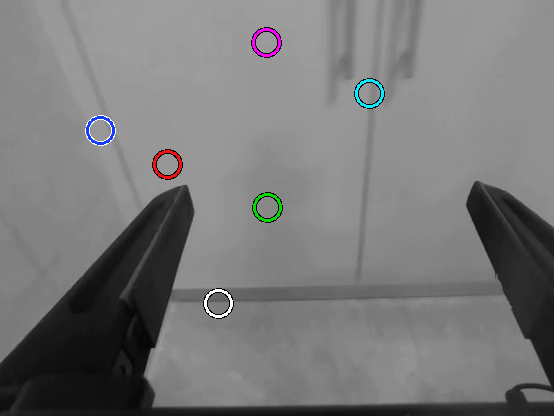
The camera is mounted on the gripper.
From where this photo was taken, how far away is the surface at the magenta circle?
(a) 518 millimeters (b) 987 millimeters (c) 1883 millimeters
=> (a) 518 millimeters
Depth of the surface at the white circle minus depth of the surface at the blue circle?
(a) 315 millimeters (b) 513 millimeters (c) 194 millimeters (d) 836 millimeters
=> (a) 315 millimeters
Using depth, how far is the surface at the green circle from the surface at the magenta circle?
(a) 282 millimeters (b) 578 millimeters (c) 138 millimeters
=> (a) 282 millimeters
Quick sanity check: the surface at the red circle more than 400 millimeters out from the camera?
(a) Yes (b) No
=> (a) Yes
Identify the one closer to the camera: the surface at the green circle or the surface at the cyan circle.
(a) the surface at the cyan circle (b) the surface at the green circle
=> (a) the surface at the cyan circle
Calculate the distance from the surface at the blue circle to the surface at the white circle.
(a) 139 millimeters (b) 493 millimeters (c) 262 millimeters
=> (b) 493 millimeters
